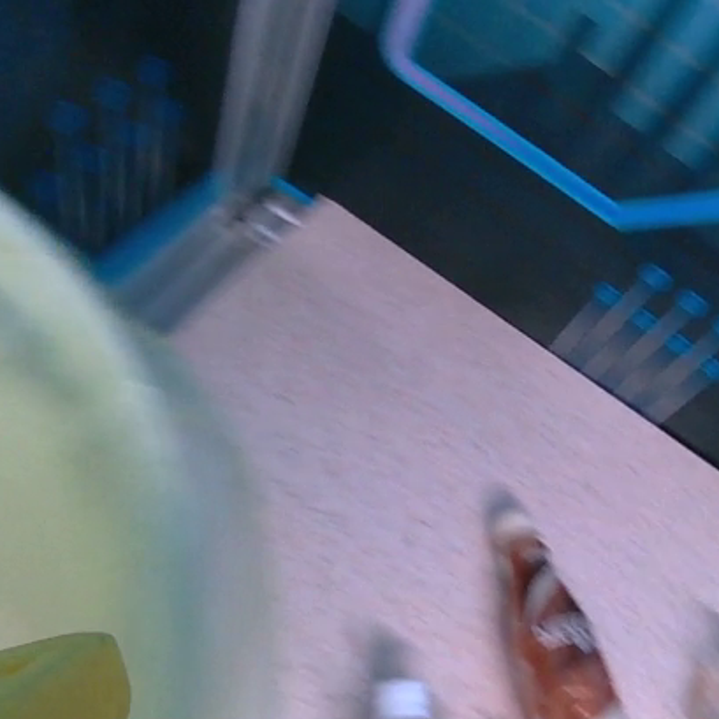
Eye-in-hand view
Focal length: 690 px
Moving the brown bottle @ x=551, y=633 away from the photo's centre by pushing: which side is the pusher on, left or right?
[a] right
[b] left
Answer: b
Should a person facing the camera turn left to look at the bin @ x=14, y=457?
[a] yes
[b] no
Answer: b
